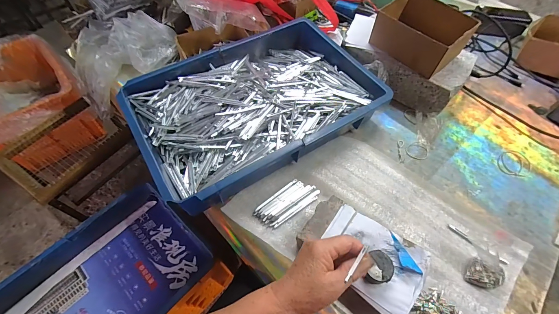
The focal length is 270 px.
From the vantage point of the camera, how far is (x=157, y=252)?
643mm

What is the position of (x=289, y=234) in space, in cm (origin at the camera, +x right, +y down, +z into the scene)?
(1.5, 12.0, 41.5)

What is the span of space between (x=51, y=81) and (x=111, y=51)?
81.8 cm

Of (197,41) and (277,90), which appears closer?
(277,90)

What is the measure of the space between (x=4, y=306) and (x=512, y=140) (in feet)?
3.499

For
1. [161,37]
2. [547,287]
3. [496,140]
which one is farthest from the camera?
[161,37]

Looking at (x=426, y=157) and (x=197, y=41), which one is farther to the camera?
(x=197, y=41)

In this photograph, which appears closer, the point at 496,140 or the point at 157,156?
the point at 157,156

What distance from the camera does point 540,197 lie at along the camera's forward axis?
0.462m

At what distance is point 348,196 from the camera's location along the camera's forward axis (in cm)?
44.5

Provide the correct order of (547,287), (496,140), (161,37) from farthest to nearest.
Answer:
(161,37) → (496,140) → (547,287)

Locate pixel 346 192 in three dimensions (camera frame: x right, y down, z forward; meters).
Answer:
(0.114, 0.059, 0.448)

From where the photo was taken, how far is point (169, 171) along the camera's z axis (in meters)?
0.425

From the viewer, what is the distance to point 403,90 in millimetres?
546

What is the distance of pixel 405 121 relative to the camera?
542 millimetres

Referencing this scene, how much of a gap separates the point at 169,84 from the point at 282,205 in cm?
31.0

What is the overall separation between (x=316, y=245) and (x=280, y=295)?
0.064m

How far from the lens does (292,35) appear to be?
607 mm

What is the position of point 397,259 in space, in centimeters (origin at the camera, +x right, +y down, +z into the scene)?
(16.0, 13.8, 36.0)

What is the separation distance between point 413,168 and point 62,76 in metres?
1.106

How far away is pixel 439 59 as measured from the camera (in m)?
0.460

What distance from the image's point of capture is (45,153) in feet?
3.092

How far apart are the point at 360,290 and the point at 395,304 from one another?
45mm
